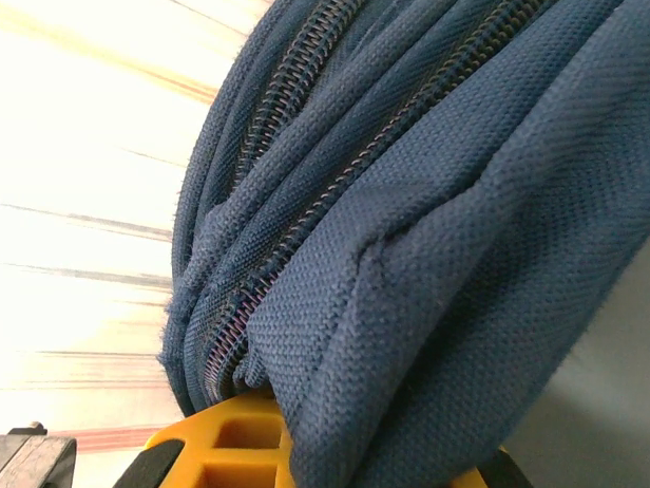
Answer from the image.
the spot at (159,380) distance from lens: 616 millimetres.
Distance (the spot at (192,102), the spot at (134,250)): 239 millimetres.
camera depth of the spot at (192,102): 631 millimetres.
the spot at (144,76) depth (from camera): 589 millimetres.
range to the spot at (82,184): 550 millimetres.
